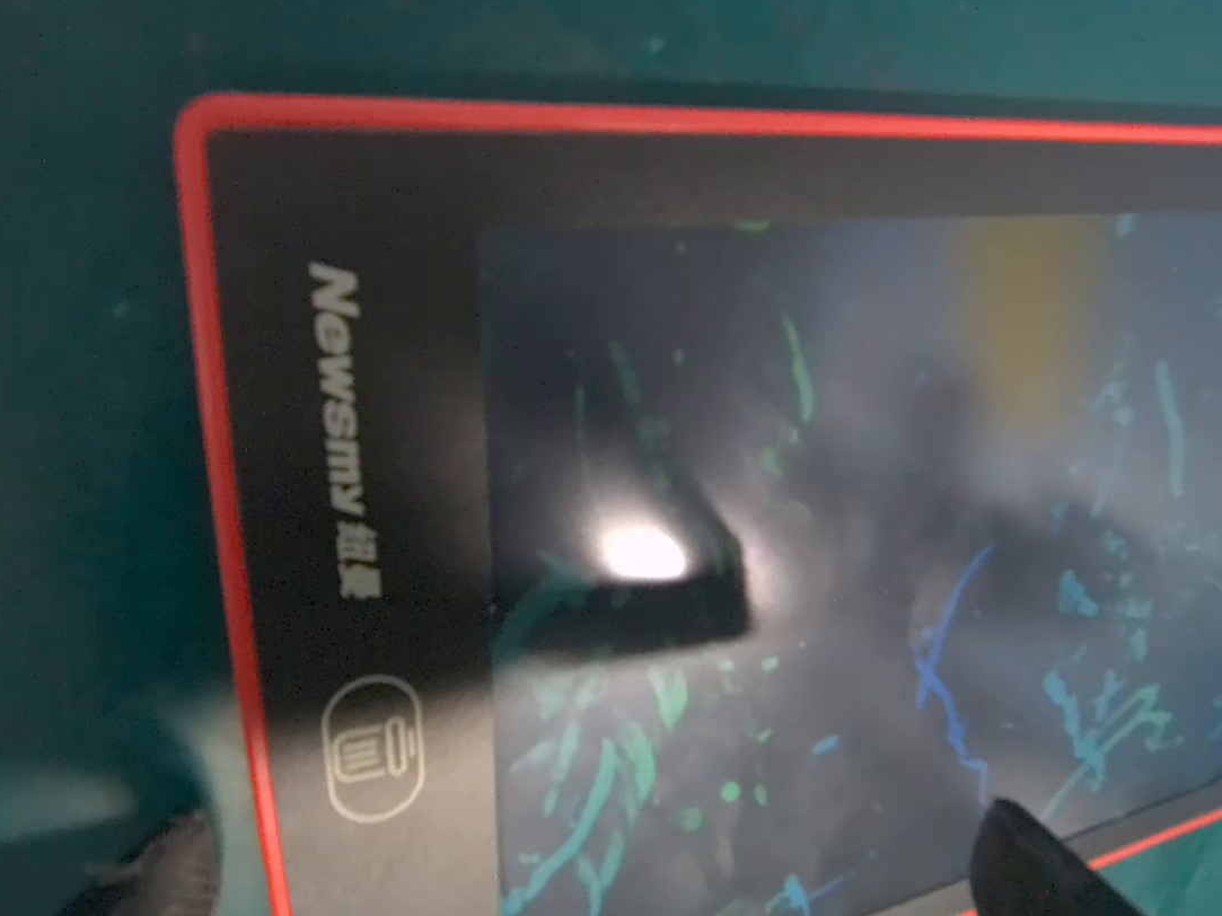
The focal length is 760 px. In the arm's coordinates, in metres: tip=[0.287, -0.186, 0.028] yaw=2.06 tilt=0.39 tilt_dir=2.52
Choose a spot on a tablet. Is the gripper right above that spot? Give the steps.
Tablet: at (800, 483)
Where the gripper would land: (561, 727)
Gap right in the image: about 0.037 m
Gap up in the image: about 0.029 m
Image right, in the arm's axes = (cos(yaw), sin(yaw)) = (cos(2.06), sin(2.06)) = (-0.470, 0.883)
Image up, in the arm's axes = (-sin(yaw), cos(yaw)) = (-0.883, -0.470)
Move = gap right * image right + gap up * image up = 0.037 * (-0.470, 0.883) + 0.029 * (-0.883, -0.470) = (-0.043, 0.019) m
New position = tip + move = (0.287, -0.186) + (-0.043, 0.019) = (0.244, -0.167) m
Distance to move = sqrt((-0.043)^2 + 0.019^2) = 0.047 m
Lined up (within 0.02 m)? 0.047 >= 0.02, so no
